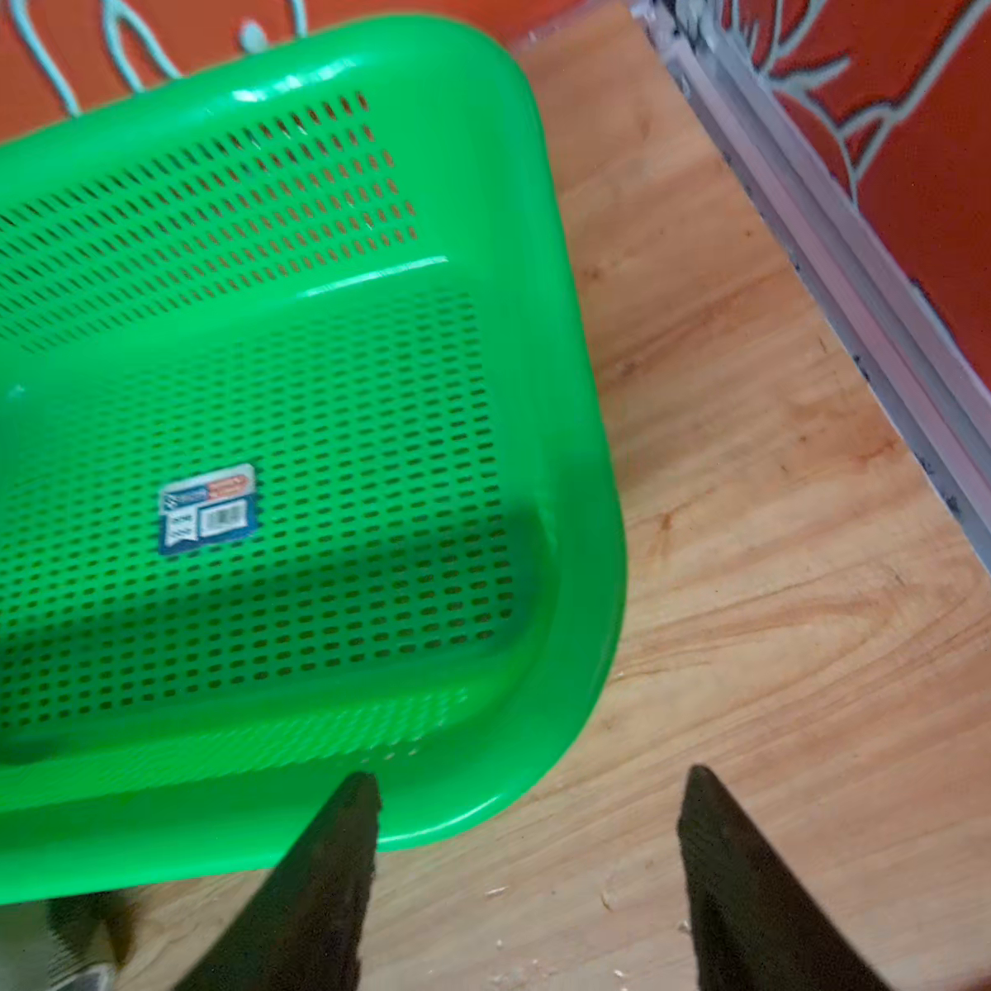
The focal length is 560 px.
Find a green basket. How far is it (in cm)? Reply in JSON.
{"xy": [192, 534], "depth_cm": 27.7}
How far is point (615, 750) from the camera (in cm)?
22.0
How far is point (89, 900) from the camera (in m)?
0.238
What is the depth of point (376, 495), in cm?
26.4
